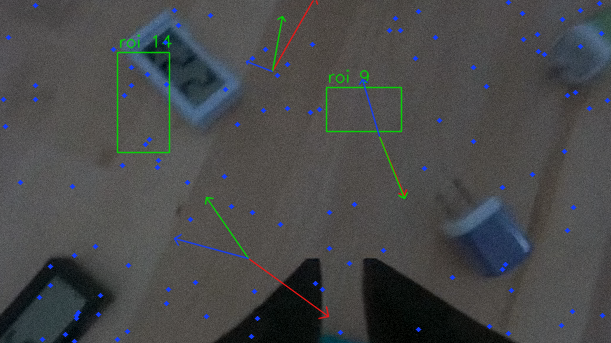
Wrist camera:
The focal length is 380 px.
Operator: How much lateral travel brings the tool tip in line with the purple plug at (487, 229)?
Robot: 8.1cm to the right
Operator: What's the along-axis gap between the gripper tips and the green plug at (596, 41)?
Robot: About 13.2cm
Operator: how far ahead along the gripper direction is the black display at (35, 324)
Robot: About 5.4cm
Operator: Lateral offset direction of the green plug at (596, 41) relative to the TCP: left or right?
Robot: Right
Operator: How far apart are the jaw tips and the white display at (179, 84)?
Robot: About 15.1cm
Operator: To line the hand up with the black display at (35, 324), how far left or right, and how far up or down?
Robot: 13.9cm to the left, 6.1cm down
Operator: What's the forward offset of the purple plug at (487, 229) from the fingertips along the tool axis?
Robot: About 7.8cm
